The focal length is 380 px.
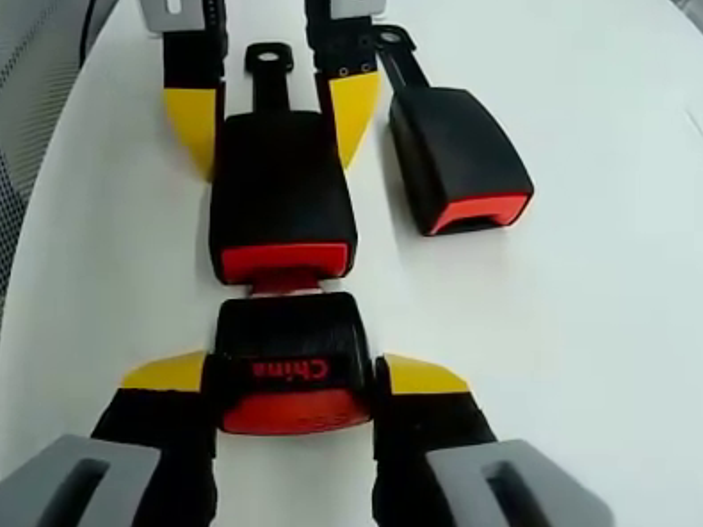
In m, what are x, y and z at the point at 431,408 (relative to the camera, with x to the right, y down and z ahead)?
(0.021, 0.036, 0.087)

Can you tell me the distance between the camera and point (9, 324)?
0.382ft

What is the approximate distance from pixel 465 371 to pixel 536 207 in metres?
0.100

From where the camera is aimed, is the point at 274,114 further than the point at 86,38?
No

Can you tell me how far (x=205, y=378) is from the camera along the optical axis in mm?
92

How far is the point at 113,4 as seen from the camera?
0.220m

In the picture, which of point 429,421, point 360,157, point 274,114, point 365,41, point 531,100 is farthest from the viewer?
point 531,100

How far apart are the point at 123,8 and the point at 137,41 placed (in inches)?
2.72

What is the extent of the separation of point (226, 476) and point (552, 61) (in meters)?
0.354

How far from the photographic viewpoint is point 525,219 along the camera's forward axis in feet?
0.606

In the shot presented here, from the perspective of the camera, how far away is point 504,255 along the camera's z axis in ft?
0.568

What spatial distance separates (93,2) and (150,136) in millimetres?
181

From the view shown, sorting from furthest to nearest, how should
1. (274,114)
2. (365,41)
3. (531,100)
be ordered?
(531,100) → (274,114) → (365,41)

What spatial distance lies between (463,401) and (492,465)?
25 millimetres

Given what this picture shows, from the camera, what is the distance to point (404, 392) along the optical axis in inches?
3.73

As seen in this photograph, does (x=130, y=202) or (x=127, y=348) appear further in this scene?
(x=130, y=202)

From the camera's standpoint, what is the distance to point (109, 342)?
126 mm

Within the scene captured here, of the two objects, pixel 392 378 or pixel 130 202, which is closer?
pixel 392 378

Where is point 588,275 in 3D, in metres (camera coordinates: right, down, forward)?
(0.130, 0.012, 0.177)

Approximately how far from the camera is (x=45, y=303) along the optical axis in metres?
0.125

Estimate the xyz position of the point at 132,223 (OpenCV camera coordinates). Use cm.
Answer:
(-9.7, -1.6, 14.9)

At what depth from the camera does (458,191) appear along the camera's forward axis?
5.60 inches

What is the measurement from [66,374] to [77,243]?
6.2 centimetres
